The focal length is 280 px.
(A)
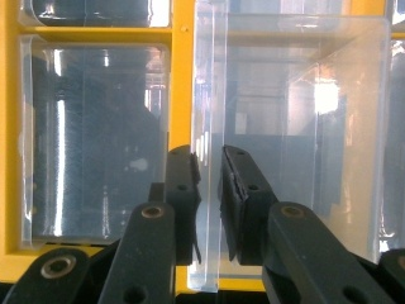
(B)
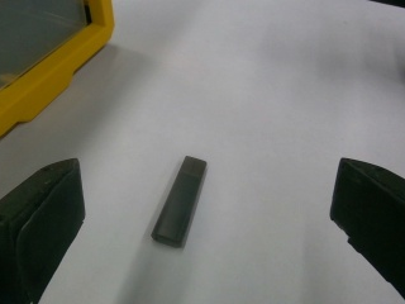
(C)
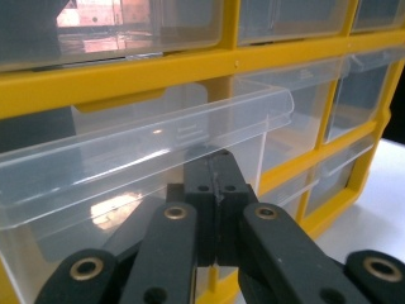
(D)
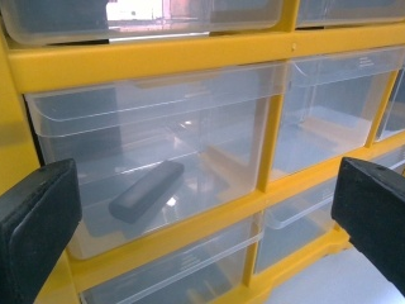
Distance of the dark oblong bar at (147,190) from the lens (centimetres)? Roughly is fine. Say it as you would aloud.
thirteen centimetres
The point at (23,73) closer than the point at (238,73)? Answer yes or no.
yes
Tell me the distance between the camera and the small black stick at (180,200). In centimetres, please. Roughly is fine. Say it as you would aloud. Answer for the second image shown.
seventeen centimetres
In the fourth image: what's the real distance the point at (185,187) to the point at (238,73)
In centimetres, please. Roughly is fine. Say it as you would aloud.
six centimetres
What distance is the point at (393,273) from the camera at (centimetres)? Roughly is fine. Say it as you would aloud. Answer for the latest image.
eight centimetres
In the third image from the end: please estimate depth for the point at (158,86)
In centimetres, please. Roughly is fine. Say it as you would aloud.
twenty-four centimetres
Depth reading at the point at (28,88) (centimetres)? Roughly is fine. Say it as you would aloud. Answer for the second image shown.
nineteen centimetres
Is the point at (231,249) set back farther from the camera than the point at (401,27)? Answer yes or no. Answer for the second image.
no
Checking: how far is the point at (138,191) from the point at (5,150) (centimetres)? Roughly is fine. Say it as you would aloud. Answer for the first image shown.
seven centimetres
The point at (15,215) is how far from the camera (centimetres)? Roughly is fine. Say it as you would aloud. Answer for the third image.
six centimetres
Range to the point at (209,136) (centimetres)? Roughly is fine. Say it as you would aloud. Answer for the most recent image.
fourteen centimetres
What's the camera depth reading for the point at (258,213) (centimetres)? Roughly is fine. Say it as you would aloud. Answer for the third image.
eight centimetres
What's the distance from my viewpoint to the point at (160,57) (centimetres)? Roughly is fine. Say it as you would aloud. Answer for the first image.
fifteen centimetres
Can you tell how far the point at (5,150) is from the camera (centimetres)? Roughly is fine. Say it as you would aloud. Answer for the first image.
thirteen centimetres
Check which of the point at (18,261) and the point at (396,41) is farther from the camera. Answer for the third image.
the point at (396,41)
